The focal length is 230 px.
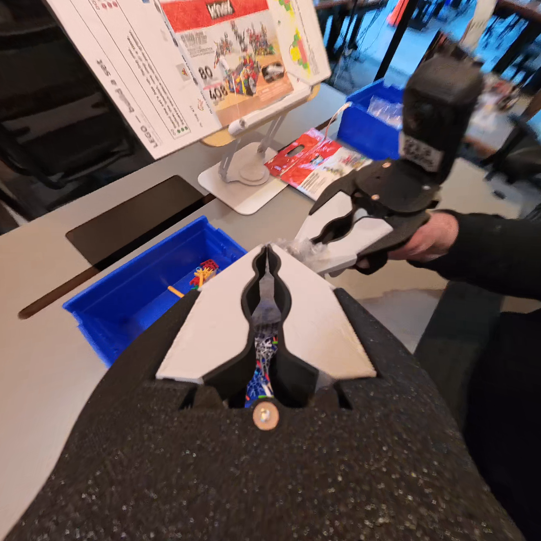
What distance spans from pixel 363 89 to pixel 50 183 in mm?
1383

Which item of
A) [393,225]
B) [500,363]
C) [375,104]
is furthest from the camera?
[375,104]

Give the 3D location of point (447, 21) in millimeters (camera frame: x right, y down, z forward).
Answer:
(3756, -5278, 4806)

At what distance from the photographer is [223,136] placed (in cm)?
35.7

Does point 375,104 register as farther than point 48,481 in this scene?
Yes

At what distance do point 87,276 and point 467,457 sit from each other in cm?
50.2

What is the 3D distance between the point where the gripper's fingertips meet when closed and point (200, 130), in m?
0.281

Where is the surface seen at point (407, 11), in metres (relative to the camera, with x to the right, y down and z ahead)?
(0.704, -1.335, 1.168)

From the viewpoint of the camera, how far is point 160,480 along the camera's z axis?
1.65 inches

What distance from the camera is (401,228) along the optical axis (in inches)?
7.62

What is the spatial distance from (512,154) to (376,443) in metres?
0.938

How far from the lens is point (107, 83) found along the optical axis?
0.863 ft

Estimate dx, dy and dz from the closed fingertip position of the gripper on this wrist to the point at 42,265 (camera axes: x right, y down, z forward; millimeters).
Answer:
(-391, 7, 237)

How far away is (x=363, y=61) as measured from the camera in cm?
332.6

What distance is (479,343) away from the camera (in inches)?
15.90

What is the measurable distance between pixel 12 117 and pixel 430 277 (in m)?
1.511

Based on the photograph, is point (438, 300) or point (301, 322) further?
point (438, 300)

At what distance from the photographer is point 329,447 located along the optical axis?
46mm

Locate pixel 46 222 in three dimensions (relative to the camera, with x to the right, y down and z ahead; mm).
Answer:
(-422, -91, 428)

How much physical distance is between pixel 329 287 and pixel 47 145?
1483 millimetres

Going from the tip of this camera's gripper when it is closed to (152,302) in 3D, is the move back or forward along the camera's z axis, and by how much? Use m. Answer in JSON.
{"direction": "forward", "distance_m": 0.228}

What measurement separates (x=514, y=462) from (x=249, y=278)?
376 mm

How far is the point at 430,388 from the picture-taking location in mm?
60

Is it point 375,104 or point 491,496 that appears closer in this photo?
point 491,496

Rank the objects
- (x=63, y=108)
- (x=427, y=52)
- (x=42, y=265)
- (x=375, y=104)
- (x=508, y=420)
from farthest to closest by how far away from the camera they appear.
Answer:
(x=427, y=52)
(x=63, y=108)
(x=375, y=104)
(x=42, y=265)
(x=508, y=420)

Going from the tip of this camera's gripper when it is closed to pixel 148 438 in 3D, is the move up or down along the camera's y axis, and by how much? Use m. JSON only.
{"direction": "down", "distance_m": 0.051}

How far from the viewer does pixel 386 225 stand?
7.76 inches
